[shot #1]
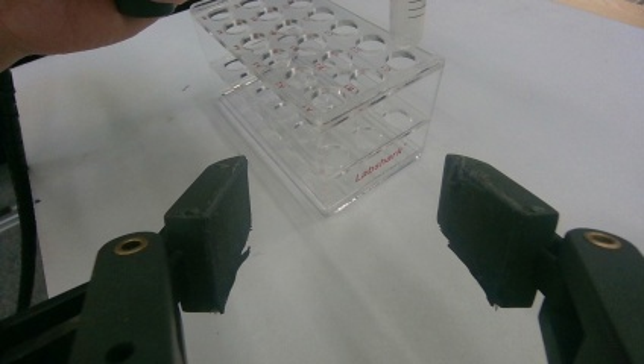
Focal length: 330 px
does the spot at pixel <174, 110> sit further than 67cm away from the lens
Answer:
no
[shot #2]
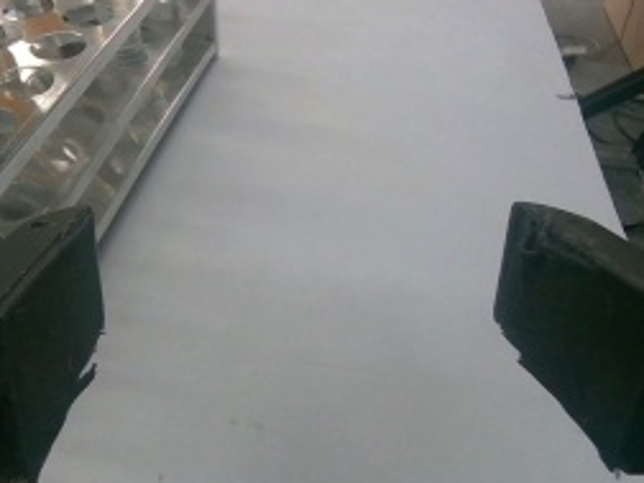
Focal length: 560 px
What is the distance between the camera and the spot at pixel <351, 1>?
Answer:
around 38.7cm
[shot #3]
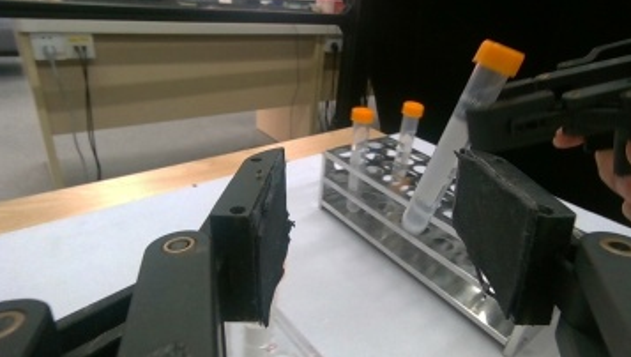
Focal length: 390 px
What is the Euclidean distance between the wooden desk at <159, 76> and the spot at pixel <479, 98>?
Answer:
around 152.2cm
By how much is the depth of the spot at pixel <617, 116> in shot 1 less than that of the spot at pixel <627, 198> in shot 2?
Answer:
114.7cm
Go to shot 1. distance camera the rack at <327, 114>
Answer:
around 14.7cm
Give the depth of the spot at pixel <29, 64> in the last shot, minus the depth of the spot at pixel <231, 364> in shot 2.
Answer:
109.3cm
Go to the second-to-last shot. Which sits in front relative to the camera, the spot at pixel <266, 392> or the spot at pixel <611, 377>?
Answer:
the spot at pixel <611, 377>
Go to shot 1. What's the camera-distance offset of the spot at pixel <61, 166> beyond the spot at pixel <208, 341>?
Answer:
around 8.1cm
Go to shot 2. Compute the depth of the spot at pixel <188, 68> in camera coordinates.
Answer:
around 27.7cm
